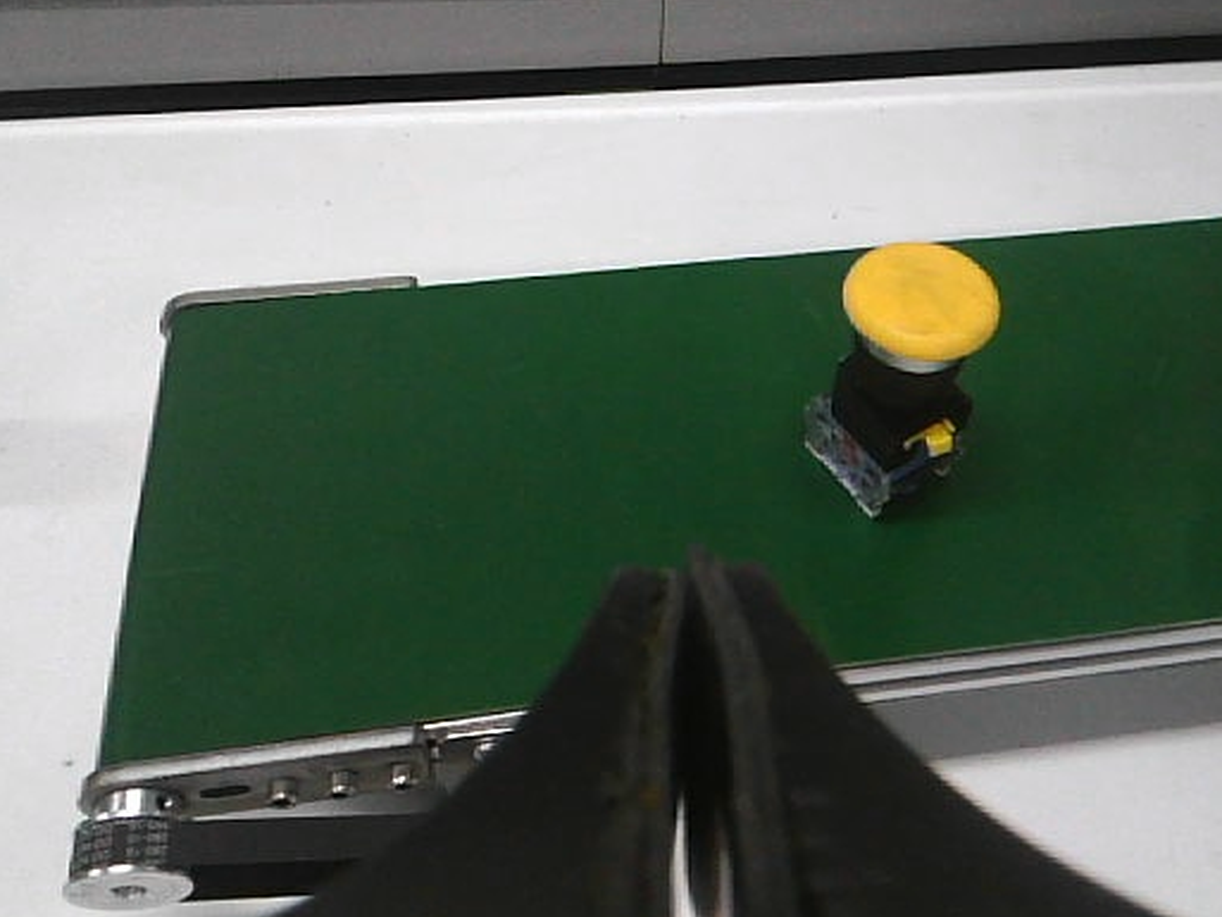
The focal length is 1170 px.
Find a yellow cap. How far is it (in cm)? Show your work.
Position in the image: (918, 298)
Edges: (844, 302), (999, 302)
Size in pixels = 999 - 844 = 155 px
True size ≈ 3.6 cm
Depth = focal length · true size / size in pixels = 1170 · 3.6 / 155 = 27.2 cm
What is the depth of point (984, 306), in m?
0.277
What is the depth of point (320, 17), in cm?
51.4
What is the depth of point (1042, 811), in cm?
34.7
